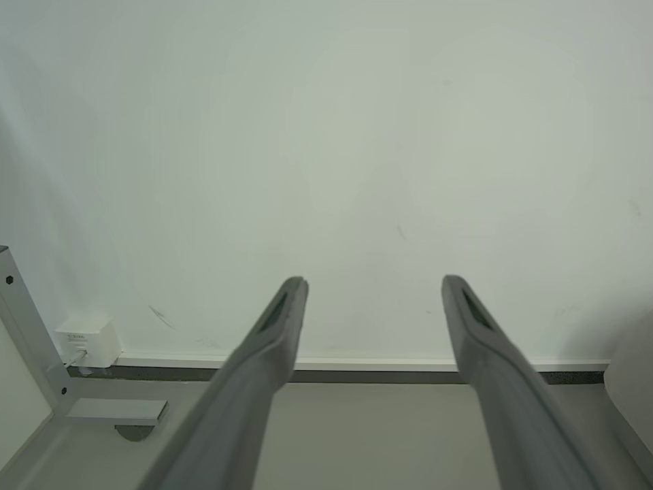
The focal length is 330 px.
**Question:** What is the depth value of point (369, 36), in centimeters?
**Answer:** 46.7 centimeters

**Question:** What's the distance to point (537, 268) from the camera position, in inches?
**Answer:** 23.1 inches

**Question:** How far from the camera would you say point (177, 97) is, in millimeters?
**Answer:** 524 millimeters

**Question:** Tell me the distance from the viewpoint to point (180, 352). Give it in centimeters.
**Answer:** 73.2 centimeters

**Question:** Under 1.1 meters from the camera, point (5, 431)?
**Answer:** Yes

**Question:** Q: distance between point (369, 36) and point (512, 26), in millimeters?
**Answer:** 201 millimeters

